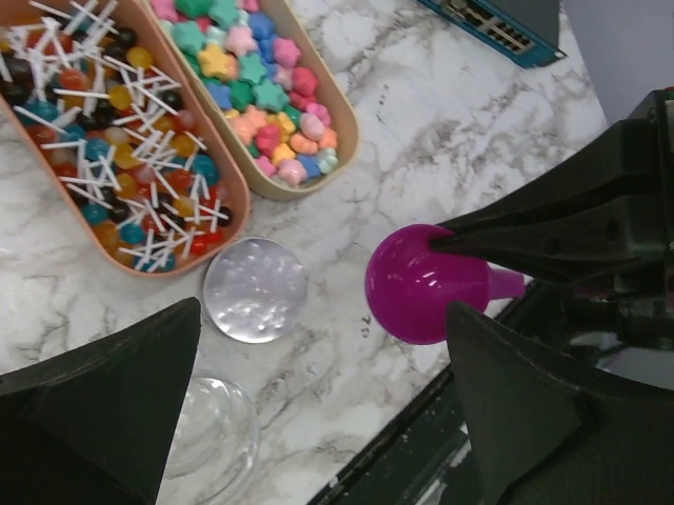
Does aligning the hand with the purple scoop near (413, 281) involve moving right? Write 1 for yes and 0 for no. 1
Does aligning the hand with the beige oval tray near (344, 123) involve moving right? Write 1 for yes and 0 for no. 1
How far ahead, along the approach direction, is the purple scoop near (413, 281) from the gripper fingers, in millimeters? 63 millimeters
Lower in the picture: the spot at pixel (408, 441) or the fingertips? the spot at pixel (408, 441)
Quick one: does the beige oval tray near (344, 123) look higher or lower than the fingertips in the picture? higher
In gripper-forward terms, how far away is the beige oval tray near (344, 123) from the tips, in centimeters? 22.8 centimeters
